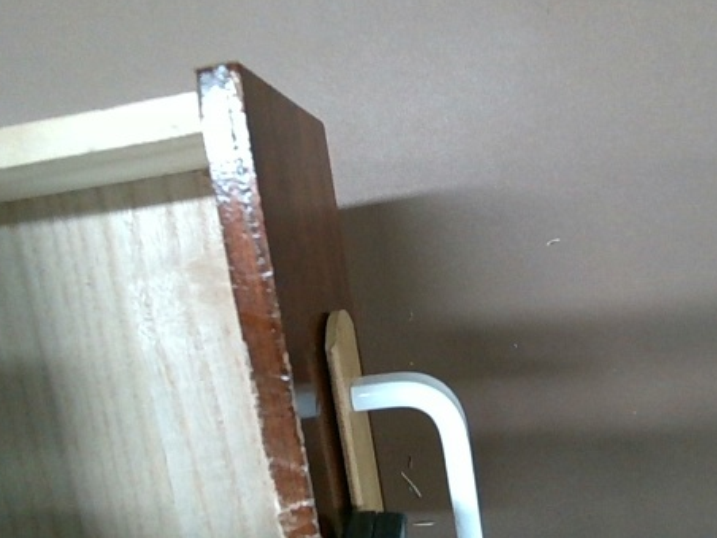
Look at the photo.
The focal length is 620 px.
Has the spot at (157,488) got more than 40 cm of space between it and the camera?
no
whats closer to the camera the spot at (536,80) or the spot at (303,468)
spot at (303,468)
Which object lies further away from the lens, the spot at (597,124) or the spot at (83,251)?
spot at (597,124)
